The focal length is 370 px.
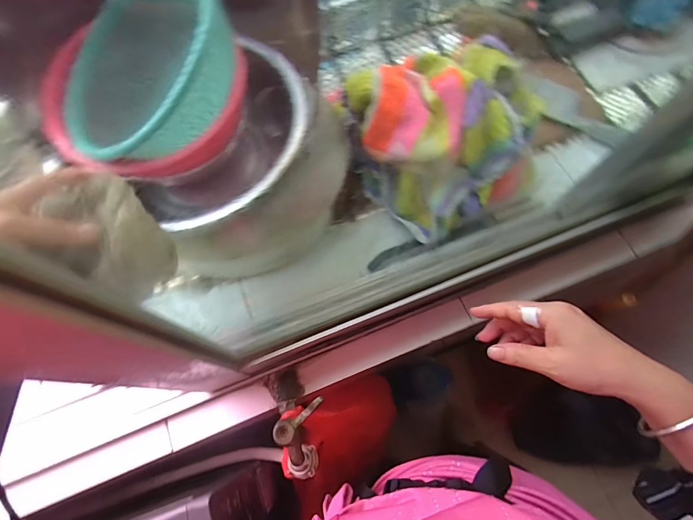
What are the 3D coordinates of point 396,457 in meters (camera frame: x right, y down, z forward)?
(0.145, 0.574, 1.088)

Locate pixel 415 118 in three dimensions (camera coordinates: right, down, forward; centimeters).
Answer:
(9.9, -20.3, 53.7)

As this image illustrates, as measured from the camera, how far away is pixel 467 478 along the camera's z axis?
0.374 meters

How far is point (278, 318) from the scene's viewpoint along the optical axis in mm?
558

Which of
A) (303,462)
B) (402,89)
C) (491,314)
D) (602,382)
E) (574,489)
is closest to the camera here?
(602,382)

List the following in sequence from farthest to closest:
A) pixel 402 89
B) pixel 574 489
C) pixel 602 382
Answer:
pixel 574 489, pixel 402 89, pixel 602 382

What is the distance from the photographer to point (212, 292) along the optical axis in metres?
0.573

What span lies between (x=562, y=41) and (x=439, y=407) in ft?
3.054

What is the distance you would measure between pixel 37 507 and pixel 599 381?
0.584m

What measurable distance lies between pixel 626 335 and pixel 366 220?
918 mm

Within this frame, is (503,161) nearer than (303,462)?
No

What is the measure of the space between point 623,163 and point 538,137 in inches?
11.58

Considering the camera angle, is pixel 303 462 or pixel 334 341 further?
pixel 334 341

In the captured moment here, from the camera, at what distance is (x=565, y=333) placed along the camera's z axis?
12.76 inches

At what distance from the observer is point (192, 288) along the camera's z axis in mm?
583

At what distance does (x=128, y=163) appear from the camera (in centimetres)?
43.6

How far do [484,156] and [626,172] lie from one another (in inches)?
7.19

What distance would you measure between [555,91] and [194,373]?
0.776 m

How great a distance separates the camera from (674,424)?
0.288m

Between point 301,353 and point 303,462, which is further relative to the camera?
point 301,353

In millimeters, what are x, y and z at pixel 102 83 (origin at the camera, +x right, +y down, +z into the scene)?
(-315, -228, 484)

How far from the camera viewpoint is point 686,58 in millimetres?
687

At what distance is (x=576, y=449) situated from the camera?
117.0cm
